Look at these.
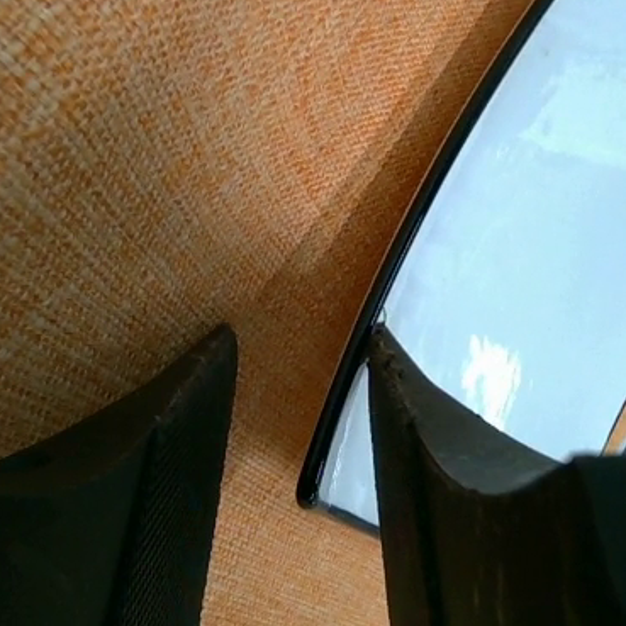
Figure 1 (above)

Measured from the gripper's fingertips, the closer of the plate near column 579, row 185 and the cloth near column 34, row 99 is the cloth.
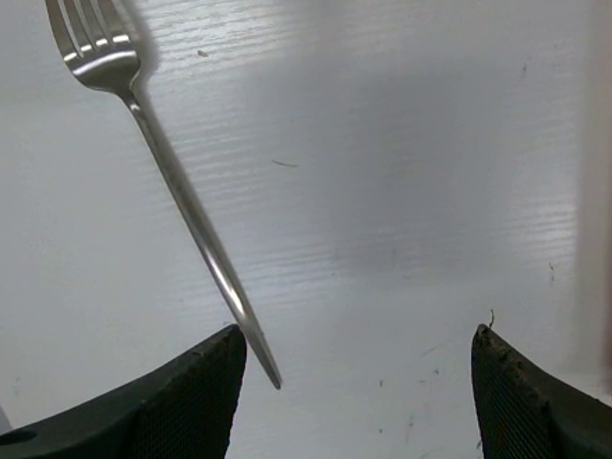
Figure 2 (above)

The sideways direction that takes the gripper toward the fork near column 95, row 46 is left.
